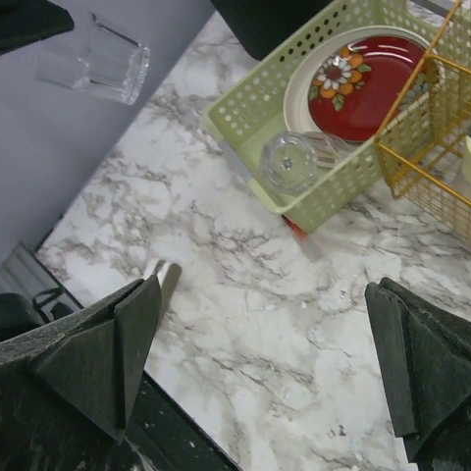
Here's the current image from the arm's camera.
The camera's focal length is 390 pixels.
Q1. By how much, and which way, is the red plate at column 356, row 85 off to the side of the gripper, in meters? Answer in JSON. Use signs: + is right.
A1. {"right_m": 0.109}

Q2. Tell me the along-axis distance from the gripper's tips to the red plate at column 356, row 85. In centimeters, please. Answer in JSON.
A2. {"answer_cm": 39.5}

